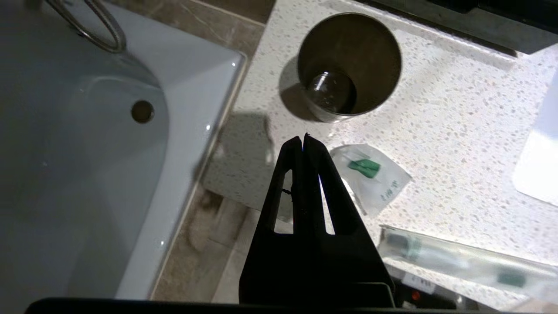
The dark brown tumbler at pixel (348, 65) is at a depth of 11 inches.
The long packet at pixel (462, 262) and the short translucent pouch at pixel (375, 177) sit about 5 inches from each other.
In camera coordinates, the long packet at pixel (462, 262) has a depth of 12 inches.
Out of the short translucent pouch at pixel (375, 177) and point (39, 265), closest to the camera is the short translucent pouch at pixel (375, 177).
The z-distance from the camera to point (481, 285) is 12 inches.
